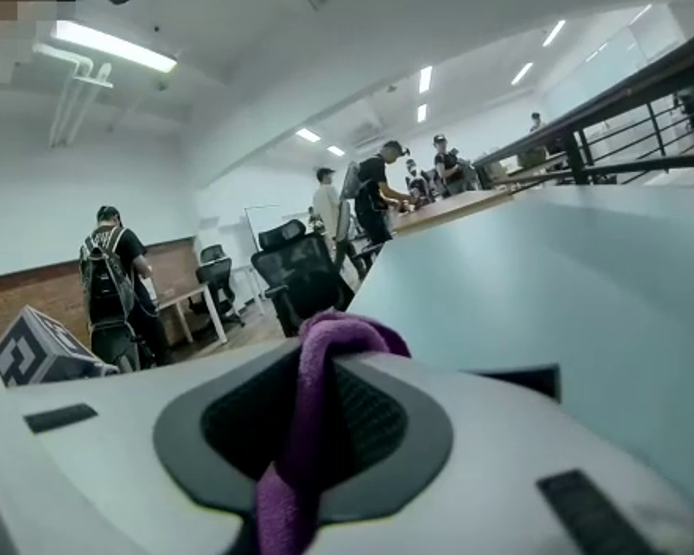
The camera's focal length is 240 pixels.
checking depth order, the spot at <197, 330> or the spot at <264, 226> nearer the camera?
Answer: The spot at <197, 330>.
whats closer to the camera the spot at <245, 317> or the spot at <185, 358>
Answer: The spot at <185, 358>.
i need the depth for the spot at <216, 260>
Answer: 8.6 feet.
In this picture, how far from the camera is the spot at <234, 130>?
Answer: 8.1 feet.
the depth at the spot at <376, 131>?
Answer: 16.6 feet.
